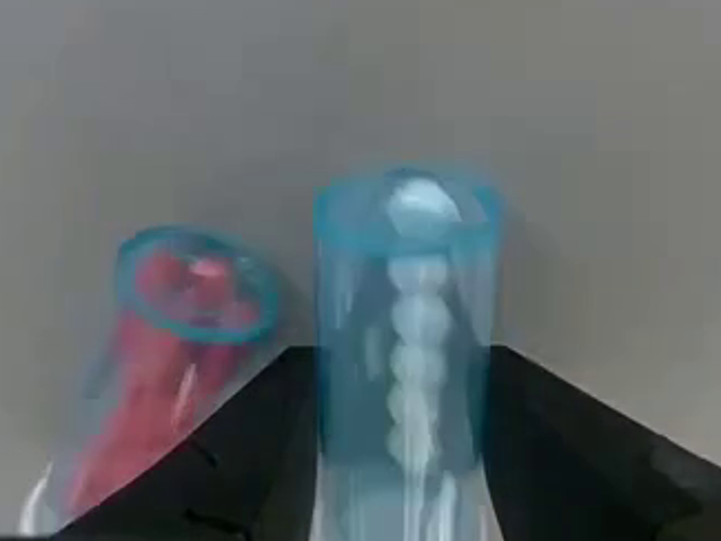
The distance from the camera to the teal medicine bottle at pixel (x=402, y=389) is ten centimetres.
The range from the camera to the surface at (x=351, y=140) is nine centimetres.
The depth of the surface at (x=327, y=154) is ten centimetres.
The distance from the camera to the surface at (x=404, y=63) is nine centimetres.
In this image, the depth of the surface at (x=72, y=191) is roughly ten centimetres.
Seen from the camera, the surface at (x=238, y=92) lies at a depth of nine centimetres.
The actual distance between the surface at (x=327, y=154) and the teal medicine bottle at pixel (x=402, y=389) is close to three centimetres.
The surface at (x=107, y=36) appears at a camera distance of nine centimetres.
